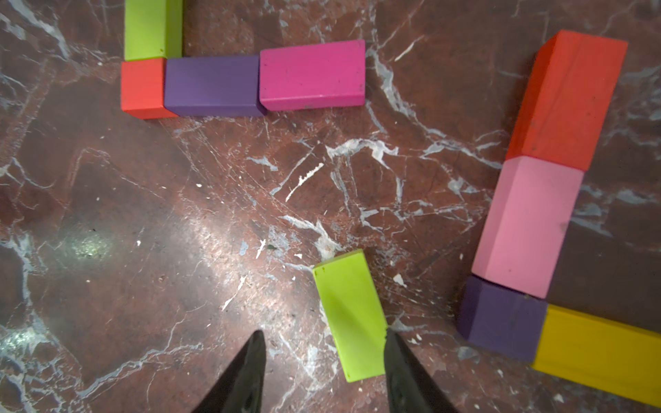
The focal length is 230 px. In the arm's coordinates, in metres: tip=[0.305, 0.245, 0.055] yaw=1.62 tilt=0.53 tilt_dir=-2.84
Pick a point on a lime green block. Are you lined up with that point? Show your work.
Lime green block: pixel (343, 278)
Where the gripper would land: (332, 309)
Offset right in the picture ≈ 0.006 m
Offset up in the picture ≈ 0.016 m
Picture right, in the arm's axes = (cos(yaw), sin(yaw)) = (cos(1.62), sin(1.62)) = (-0.049, 0.999)
Picture up, in the arm's axes = (-sin(yaw), cos(yaw)) = (-0.999, -0.049)
Move = offset right × picture right + offset up × picture up = 0.006 × (-0.049, 0.999) + 0.016 × (-0.999, -0.049) = (-0.016, 0.005) m
Target = tip + move = (0.305, 0.245) + (-0.016, 0.005) = (0.289, 0.250) m
Length of the move = √((-0.016)² + 0.005²) = 0.017 m
Lined up (within 0.02 m)? 0.017 < 0.02, so yes
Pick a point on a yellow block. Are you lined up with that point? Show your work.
Yellow block: pixel (595, 351)
Where the gripper would land: (332, 309)
Offset right in the picture ≈ 0.127 m
Offset up in the picture ≈ -0.012 m
Picture right, in the arm's axes = (cos(yaw), sin(yaw)) = (cos(1.62), sin(1.62)) = (-0.049, 0.999)
Picture up, in the arm's axes = (-sin(yaw), cos(yaw)) = (-0.999, -0.049)
Move = offset right × picture right + offset up × picture up = 0.127 × (-0.049, 0.999) + (-0.012) × (-0.999, -0.049) = (0.006, 0.127) m
Target = tip + move = (0.305, 0.245) + (0.006, 0.127) = (0.311, 0.372) m
Length of the move = √(0.006² + 0.127²) = 0.127 m
Lined up (within 0.02 m)? 0.127 ≥ 0.02, so no
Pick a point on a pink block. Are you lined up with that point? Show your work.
Pink block: pixel (308, 76)
Where the gripper would land: (332, 309)
Offset right in the picture ≈ -0.013 m
Offset up in the picture ≈ 0.121 m
Picture right, in the arm's axes = (cos(yaw), sin(yaw)) = (cos(1.62), sin(1.62)) = (-0.049, 0.999)
Picture up, in the arm's axes = (-sin(yaw), cos(yaw)) = (-0.999, -0.049)
Move = offset right × picture right + offset up × picture up = -0.013 × (-0.049, 0.999) + 0.121 × (-0.999, -0.049) = (-0.120, -0.019) m
Target = tip + move = (0.305, 0.245) + (-0.120, -0.019) = (0.185, 0.226) m
Length of the move = √((-0.120)² + (-0.019)²) = 0.121 m
Lined up (within 0.02 m)? 0.121 ≥ 0.02, so no
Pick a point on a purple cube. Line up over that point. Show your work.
Purple cube: pixel (212, 86)
Where the gripper would land: (332, 309)
Offset right in the picture ≈ -0.072 m
Offset up in the picture ≈ 0.120 m
Picture right, in the arm's axes = (cos(yaw), sin(yaw)) = (cos(1.62), sin(1.62)) = (-0.049, 0.999)
Picture up, in the arm's axes = (-sin(yaw), cos(yaw)) = (-0.999, -0.049)
Move = offset right × picture right + offset up × picture up = -0.072 × (-0.049, 0.999) + 0.120 × (-0.999, -0.049) = (-0.116, -0.078) m
Target = tip + move = (0.305, 0.245) + (-0.116, -0.078) = (0.189, 0.167) m
Length of the move = √((-0.116)² + (-0.078)²) = 0.140 m
Already lined up (within 0.02 m)? 0.140 ≥ 0.02, so no
